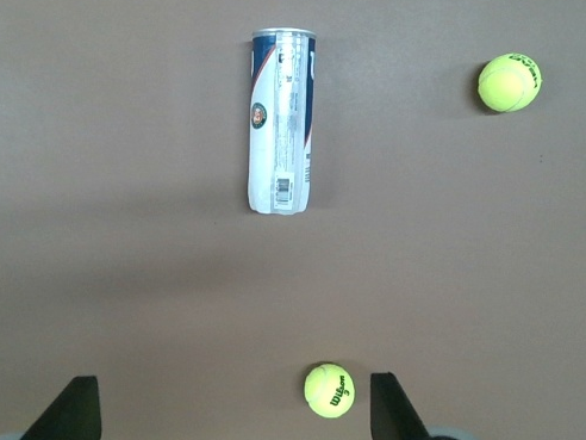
So how far away from us is the can at (282, 121) in this picture? Roughly is fine. Answer in a sentence.
It's 21 in away.
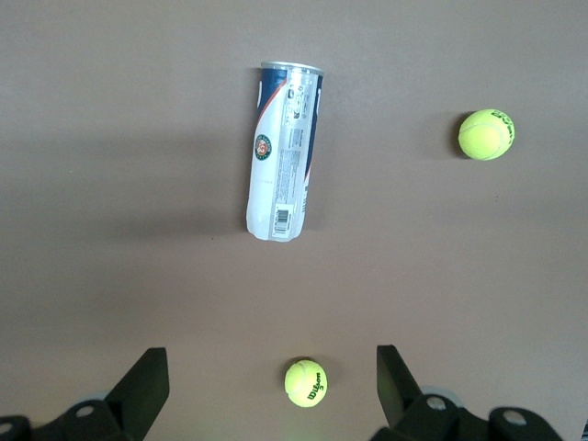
So how far away from us is the can at (283, 152) in this picture? Roughly is fine. Answer in a sentence.
It's 16 in away.
